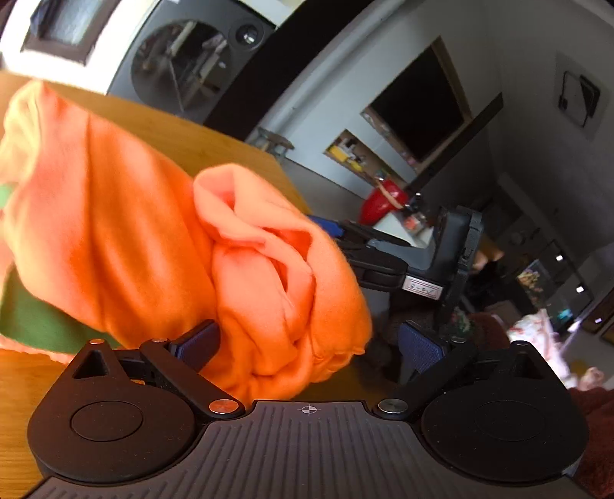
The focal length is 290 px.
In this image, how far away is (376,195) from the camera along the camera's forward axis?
6.856 ft

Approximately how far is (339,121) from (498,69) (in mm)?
2514

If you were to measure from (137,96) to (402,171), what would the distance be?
330.2 centimetres

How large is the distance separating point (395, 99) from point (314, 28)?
1.529 m

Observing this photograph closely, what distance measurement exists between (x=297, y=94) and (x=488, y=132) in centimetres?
362.9

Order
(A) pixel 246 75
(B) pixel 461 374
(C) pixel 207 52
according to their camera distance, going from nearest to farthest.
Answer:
1. (B) pixel 461 374
2. (C) pixel 207 52
3. (A) pixel 246 75

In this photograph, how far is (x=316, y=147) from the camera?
2596 mm

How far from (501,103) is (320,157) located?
3.135 meters

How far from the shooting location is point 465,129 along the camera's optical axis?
335.9 centimetres

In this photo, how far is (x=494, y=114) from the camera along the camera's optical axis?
3.292m

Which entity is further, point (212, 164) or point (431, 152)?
point (431, 152)

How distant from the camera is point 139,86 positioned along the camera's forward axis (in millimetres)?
1068

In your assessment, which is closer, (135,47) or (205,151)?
(205,151)

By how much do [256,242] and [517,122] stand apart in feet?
16.236

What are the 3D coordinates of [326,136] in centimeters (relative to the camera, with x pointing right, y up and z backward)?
(18.4, 109.7, -253.8)

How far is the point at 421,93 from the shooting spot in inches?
100.38

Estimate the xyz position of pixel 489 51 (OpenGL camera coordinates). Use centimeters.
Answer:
(218.0, 241.4, -224.1)

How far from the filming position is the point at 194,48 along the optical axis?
1.058 metres

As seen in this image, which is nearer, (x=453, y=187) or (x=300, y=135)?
(x=300, y=135)

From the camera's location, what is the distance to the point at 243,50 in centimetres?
118.3

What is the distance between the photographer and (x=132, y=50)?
89.2 cm

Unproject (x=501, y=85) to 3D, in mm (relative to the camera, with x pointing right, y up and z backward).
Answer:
(2729, 2355, -2807)

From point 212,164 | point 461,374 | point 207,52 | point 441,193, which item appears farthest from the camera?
point 441,193
